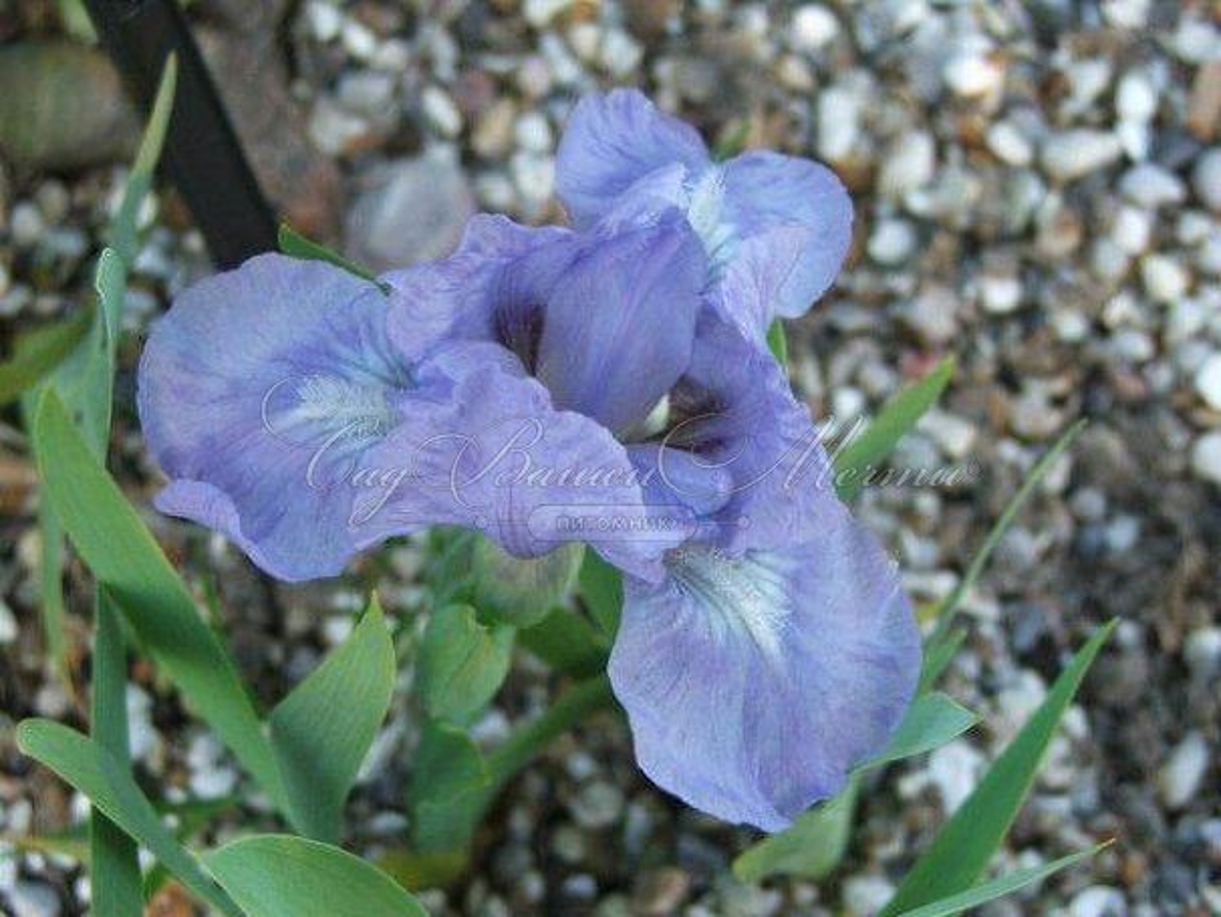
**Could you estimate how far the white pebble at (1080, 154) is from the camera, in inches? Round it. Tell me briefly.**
About 14 in.

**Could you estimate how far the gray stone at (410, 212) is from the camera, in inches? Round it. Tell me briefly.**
About 14 in.

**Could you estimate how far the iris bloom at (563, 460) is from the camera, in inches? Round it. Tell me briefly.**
About 8 in.

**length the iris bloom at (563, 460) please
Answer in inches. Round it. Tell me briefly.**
around 3 in

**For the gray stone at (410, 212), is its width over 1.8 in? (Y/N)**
N.

